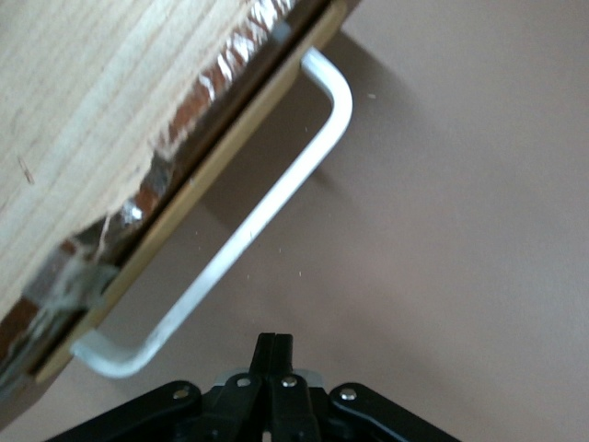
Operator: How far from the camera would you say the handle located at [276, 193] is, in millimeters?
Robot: 147
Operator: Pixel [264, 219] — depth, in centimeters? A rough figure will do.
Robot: 15
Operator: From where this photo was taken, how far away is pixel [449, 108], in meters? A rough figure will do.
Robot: 0.27
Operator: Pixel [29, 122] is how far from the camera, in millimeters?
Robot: 179
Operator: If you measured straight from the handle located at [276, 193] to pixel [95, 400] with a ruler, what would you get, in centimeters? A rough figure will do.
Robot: 31
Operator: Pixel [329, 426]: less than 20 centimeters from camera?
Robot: Yes
